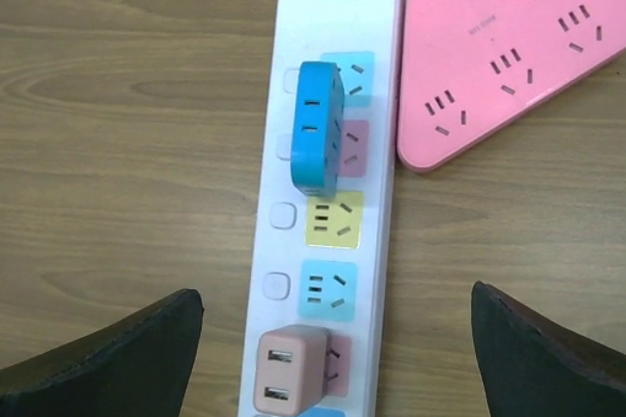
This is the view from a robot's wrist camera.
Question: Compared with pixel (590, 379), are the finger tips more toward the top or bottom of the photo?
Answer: Top.

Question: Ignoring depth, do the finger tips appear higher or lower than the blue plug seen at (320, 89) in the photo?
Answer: Lower.

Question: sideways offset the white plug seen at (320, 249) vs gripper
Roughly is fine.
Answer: Left: 12 mm.

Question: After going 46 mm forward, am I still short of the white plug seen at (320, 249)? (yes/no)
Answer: Yes.

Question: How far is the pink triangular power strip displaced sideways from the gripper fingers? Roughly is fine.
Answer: Right: 88 mm.

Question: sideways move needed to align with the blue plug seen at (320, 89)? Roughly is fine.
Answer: Left: 9 mm.

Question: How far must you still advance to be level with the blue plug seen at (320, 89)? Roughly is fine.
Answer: 120 mm.

